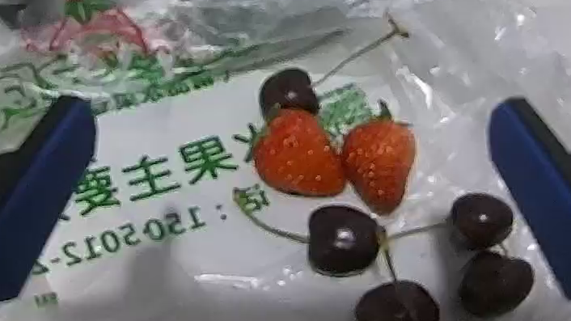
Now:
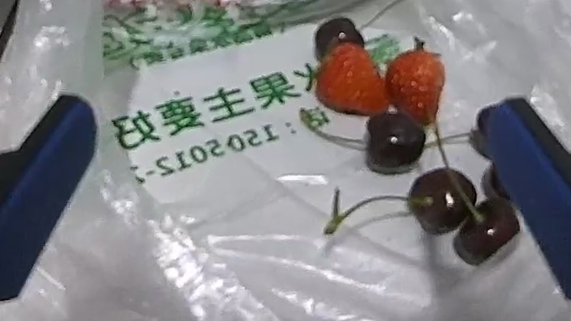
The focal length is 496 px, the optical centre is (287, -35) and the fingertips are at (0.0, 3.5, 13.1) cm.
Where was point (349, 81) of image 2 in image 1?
[291, 162]
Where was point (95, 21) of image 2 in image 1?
out of view
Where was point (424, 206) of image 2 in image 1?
out of view
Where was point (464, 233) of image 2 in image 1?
out of view
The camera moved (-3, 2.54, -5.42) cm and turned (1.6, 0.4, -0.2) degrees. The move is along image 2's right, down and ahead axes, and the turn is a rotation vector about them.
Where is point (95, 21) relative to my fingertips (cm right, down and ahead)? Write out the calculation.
Same point in image 1: out of view, so can't triangulate
Depth ≈ 20.1 cm
Right of the camera ≈ -8.3 cm
Down from the camera ≈ 2.4 cm
Offset = (right, down, depth) − fingertips = (-8.3, 2.4, 20.1) − (0.0, 3.5, 13.1) = (-8.3, -1.1, 7.0) cm
Between the fingers? no
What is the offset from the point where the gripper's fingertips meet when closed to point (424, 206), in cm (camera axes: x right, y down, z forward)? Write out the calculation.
Same point in image 1: out of view, so can't triangulate
Depth ≈ 18.1 cm
Right of the camera ≈ 5.6 cm
Down from the camera ≈ 9.9 cm
Offset = (right, down, depth) − fingertips = (5.6, 9.9, 18.1) − (0.0, 3.5, 13.1) = (5.6, 6.4, 5.0) cm
Between the fingers? no
